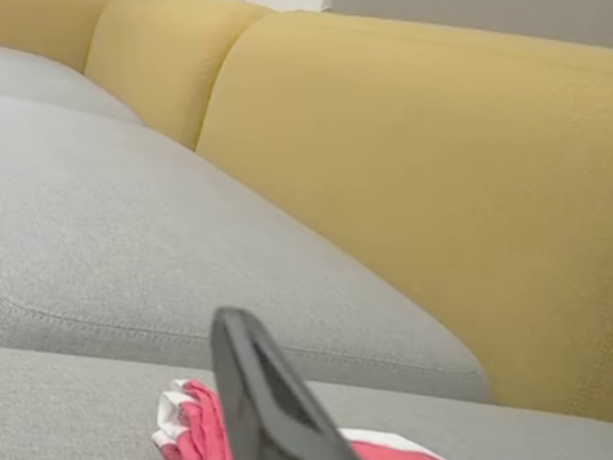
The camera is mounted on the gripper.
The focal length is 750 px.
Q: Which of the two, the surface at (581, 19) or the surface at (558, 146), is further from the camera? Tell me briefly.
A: The surface at (581, 19), I'd say.
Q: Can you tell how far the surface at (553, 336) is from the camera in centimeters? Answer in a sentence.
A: The depth is 87.0 centimeters.
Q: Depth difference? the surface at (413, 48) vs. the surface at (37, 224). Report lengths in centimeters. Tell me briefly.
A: Something like 49.5 centimeters.
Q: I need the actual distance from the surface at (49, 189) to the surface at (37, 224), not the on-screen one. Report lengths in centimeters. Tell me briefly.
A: 12.7 centimeters or so.
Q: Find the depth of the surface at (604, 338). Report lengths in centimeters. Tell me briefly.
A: Estimated at 84.3 centimeters.
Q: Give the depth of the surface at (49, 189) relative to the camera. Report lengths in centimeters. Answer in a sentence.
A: That's 84.3 centimeters.
